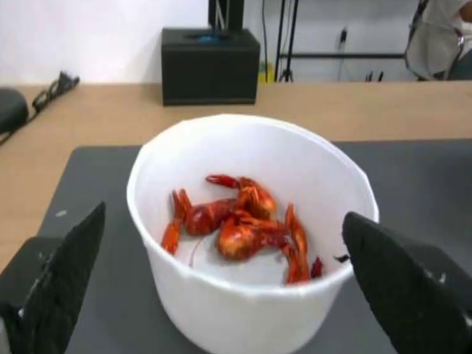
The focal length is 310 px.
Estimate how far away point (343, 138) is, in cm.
58.1
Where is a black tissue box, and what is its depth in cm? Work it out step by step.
Location: (209, 67)
Edges: (161, 66), (258, 66)
Span in the image = 258 − 161 = 97 px
Real span ≈ 19.6 cm
Depth = focal length × real span ÷ span in the image = 310 × 19.6 ÷ 97 = 62.6 cm
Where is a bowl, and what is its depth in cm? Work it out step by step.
Location: (236, 310)
Edges: (129, 177), (342, 283)
Span in the image = √((342 − 129)² + (283 − 177)²) = 238 px
Real span ≈ 19.9 cm
Depth = focal length × real span ÷ span in the image = 310 × 19.9 ÷ 238 = 25.9 cm
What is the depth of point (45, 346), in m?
0.086
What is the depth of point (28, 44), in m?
0.692
